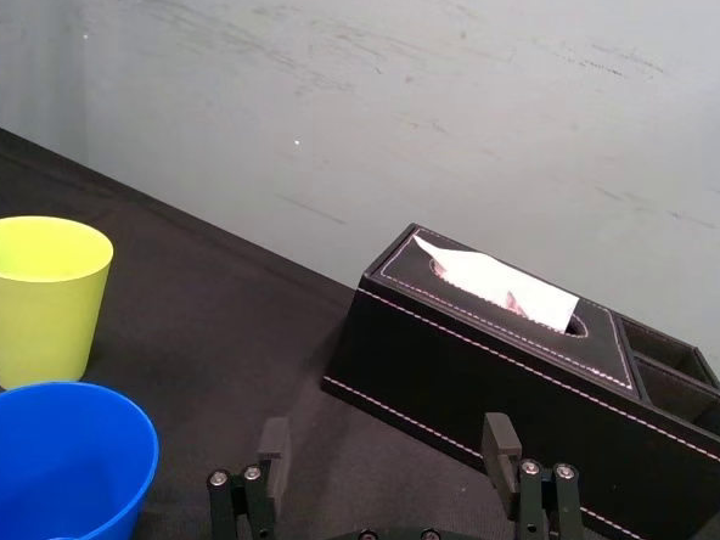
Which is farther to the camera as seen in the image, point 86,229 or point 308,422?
point 308,422

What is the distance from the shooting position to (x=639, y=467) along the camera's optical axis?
0.896 feet

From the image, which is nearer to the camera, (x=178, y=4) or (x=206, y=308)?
(x=206, y=308)

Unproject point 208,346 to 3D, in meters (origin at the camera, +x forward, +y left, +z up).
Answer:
(0.334, 0.106, -0.053)

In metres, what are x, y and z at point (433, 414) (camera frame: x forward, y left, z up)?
(0.308, -0.047, -0.093)

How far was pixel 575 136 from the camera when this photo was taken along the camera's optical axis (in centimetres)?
58.7

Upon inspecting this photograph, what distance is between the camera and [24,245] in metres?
0.253

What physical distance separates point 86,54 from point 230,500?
2.853 ft

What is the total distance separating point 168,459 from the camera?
9.81 inches

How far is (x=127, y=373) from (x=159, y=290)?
96 mm

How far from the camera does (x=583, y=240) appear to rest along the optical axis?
2.053 ft

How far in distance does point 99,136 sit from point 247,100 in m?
0.311

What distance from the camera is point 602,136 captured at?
57.7 cm

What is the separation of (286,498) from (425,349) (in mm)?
115

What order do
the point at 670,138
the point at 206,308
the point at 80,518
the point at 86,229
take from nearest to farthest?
1. the point at 80,518
2. the point at 86,229
3. the point at 206,308
4. the point at 670,138

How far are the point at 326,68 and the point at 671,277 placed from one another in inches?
20.86

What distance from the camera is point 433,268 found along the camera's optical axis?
32.8 cm

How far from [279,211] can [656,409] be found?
0.603 m

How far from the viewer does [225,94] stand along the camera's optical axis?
0.724 m

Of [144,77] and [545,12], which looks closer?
[545,12]

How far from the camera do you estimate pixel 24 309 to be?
0.220 m

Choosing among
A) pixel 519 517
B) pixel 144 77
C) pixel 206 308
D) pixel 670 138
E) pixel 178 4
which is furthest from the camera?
pixel 144 77

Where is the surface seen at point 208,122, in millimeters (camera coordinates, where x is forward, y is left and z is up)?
(750, 237, 232)
